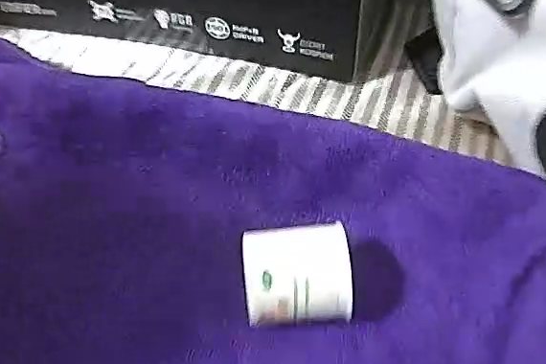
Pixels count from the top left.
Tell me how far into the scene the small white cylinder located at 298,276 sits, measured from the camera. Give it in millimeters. 174
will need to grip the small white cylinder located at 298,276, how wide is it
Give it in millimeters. 32
